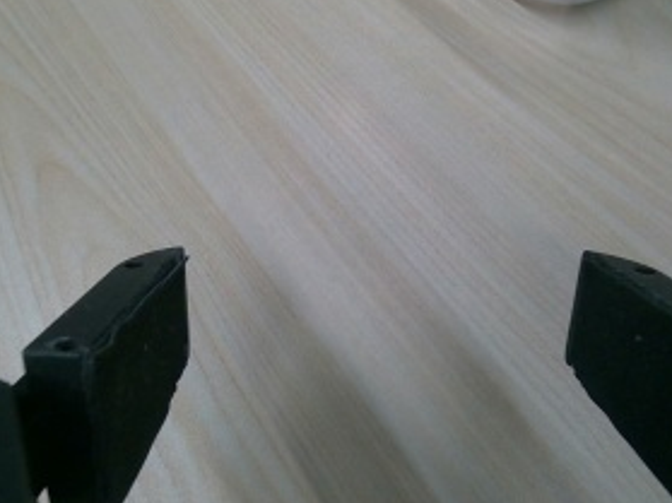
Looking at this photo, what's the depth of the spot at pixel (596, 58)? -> about 16.3cm
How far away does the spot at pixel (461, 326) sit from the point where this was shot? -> about 13.3cm
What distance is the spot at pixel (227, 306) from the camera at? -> about 13.9cm
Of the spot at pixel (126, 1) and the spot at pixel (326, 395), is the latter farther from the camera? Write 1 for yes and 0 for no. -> 0
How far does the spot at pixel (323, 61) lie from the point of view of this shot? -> about 17.0cm
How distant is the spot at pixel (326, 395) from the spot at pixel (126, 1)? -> about 16.0cm
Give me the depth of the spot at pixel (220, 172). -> about 15.6cm
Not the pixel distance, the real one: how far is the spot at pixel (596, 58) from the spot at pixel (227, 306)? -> about 13.6cm
